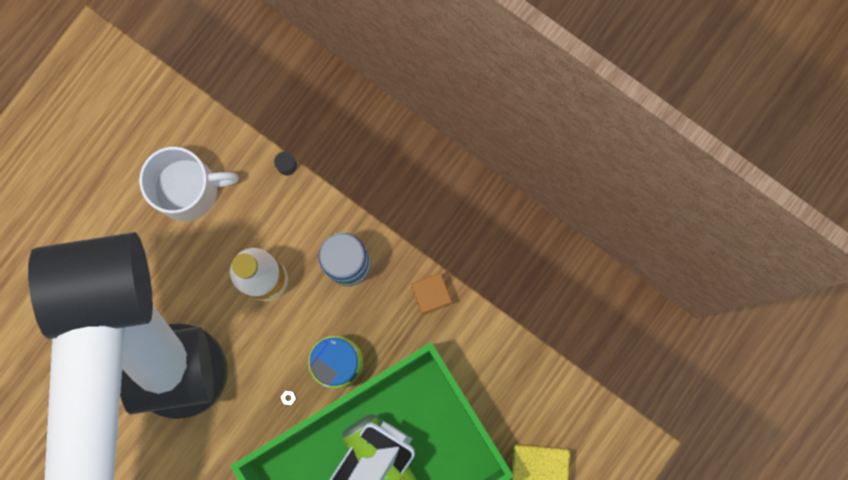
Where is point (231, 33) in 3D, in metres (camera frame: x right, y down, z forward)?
(-0.373, -0.400, 2.759)

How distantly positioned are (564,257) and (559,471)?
87.4 centimetres

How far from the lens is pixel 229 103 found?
2.745 metres

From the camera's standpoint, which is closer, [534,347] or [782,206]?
[782,206]

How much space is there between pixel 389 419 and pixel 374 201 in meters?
0.858

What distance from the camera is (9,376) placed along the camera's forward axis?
1941 mm

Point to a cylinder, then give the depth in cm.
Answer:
(285, 163), 192.9 cm

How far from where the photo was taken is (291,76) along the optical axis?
2750mm

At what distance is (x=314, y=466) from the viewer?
6.312ft

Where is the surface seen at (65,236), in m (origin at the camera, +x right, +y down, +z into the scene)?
(-0.493, -0.005, 1.960)

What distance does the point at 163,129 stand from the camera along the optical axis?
6.475 ft

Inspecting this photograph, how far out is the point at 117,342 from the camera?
4.881 ft

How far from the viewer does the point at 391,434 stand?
1819mm

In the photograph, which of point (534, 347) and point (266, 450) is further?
point (534, 347)

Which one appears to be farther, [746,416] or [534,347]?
[746,416]

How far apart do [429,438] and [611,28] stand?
1.128 m

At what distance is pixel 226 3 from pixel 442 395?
1.144 metres

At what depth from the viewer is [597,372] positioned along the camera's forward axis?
2691mm
